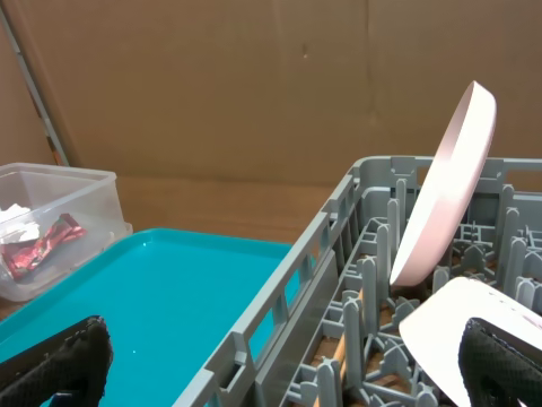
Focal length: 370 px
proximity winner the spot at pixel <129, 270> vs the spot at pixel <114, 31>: spot at pixel <129, 270>
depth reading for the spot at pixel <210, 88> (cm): 68.4
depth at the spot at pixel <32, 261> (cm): 45.9
